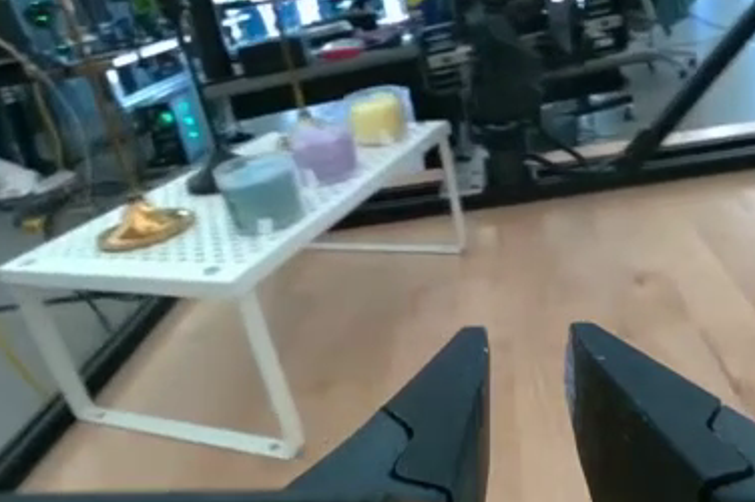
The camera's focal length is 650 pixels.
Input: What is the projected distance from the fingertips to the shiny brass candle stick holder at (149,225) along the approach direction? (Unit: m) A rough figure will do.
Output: Looks like 0.33m.
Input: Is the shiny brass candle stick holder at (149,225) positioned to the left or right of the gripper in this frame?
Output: It's left for the shiny brass candle stick holder at (149,225).
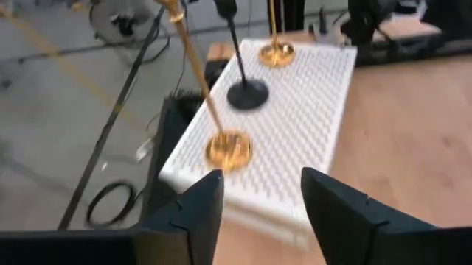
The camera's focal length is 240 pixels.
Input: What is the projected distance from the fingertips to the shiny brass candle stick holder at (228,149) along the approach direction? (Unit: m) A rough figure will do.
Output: Looks like 0.20m.
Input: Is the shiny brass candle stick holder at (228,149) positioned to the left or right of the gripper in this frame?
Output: It's left for the shiny brass candle stick holder at (228,149).
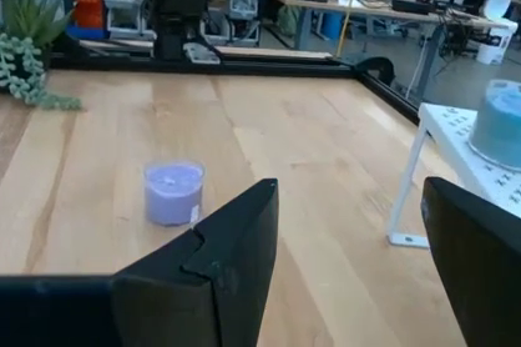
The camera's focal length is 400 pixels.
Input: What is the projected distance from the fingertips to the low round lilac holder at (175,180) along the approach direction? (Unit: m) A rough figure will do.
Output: Looks like 0.22m.
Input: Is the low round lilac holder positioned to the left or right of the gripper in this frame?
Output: It's left for the low round lilac holder.
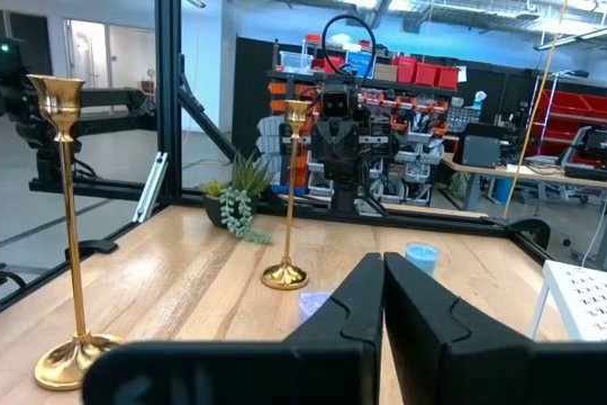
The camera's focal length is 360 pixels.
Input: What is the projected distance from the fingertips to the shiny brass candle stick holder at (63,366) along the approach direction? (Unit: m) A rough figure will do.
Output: Looks like 0.15m.
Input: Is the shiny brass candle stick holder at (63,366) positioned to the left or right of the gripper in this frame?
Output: It's left for the shiny brass candle stick holder at (63,366).
